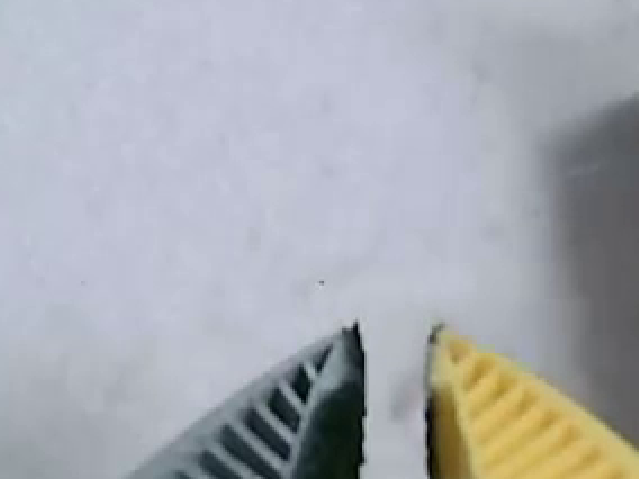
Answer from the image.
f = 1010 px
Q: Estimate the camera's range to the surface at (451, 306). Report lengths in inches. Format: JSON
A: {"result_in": 10.0}
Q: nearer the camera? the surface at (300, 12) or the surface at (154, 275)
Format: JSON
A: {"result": "surface at (154, 275)"}
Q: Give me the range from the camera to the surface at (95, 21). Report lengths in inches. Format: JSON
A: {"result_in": 12.2}
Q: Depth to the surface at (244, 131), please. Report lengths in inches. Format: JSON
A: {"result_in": 11.3}
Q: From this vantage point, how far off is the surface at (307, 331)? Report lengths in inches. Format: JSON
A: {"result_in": 9.9}
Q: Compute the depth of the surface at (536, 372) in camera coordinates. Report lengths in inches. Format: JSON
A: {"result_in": 9.6}
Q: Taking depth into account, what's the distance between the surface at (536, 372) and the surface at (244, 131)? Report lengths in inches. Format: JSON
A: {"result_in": 4.1}
